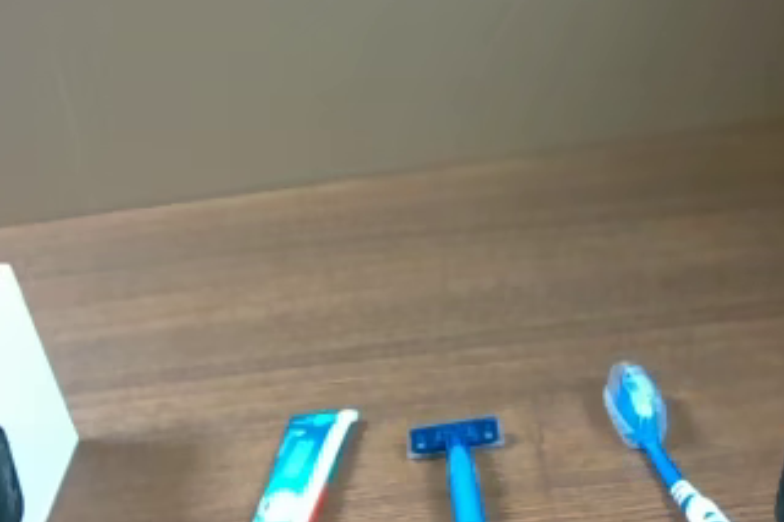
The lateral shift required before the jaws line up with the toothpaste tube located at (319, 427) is 2 inches left.
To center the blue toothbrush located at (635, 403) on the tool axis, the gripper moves 4 inches right and 6 inches down.
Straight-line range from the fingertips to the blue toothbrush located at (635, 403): 11 inches.
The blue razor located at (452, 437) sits 11 inches from the gripper's fingertips.
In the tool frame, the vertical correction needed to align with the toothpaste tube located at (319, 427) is 7 inches down.
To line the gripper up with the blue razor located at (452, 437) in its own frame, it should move 1 inch right and 7 inches down.
